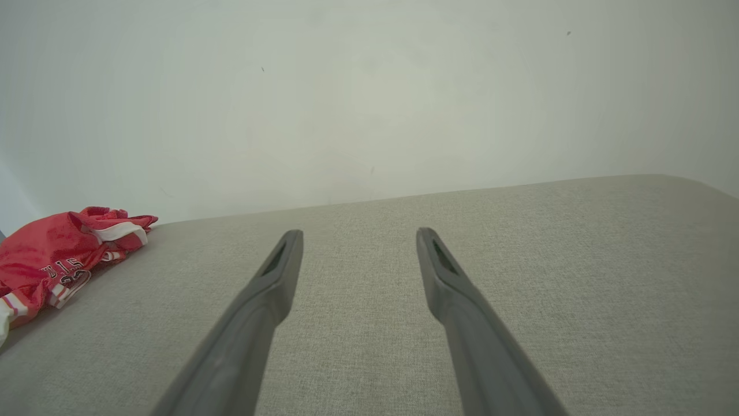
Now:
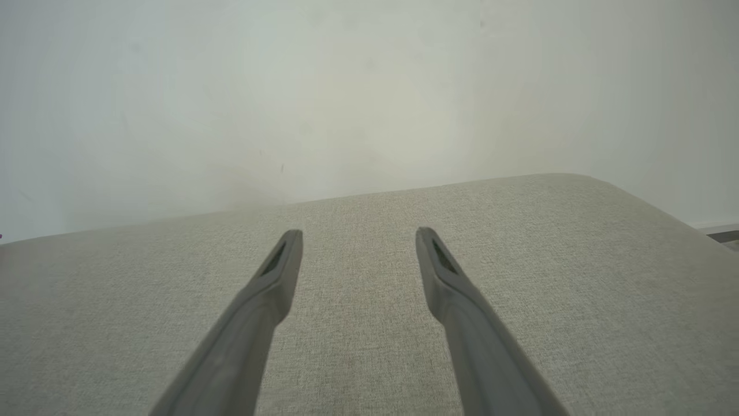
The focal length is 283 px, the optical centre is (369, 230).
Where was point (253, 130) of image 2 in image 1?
[352, 137]
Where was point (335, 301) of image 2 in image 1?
hidden
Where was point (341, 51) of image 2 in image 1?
[433, 66]
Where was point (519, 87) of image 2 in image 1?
[607, 89]
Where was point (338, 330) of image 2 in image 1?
hidden
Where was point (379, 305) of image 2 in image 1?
[489, 273]
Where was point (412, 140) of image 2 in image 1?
[495, 142]
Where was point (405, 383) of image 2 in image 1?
[520, 325]
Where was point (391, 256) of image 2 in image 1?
[493, 239]
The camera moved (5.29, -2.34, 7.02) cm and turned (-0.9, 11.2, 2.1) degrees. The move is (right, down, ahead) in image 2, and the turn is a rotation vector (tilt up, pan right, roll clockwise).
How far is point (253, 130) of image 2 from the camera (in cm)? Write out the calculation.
In image 1: (352, 137)
Lens distortion: small
With the camera's turn undone = (352, 137) rotated by (0.9, -11.2, -2.1) degrees = (291, 131)
Disparity in x = 291 - 253 = 38 px
Pixels from centre = 291 - 369 = -78 px
Depth = (focal length * move right - pixels from centre * move ahead) / disparity = (283 * 5.29 - (-78) * 7.02) / 38 = (1497.07 - (-547.56)) / 38 = 2044.63 / 38 = 53.8 cm
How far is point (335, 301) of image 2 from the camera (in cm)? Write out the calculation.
In image 1: hidden, so can't triangulate
Depth by eye: about 21.9 cm
